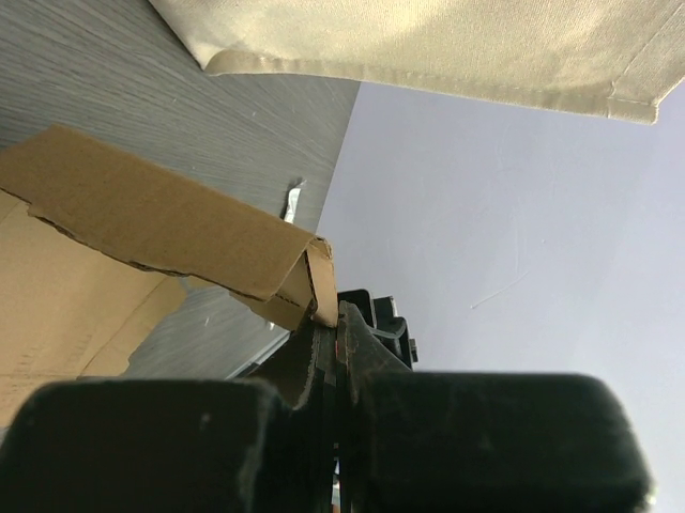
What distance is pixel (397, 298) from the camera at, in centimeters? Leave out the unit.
75.6
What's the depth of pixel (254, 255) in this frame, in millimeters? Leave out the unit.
113
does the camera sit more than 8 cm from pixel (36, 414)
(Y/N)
N
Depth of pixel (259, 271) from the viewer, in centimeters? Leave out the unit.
11.0
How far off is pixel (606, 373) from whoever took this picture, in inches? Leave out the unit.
28.4
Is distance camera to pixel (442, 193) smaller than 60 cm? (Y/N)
N
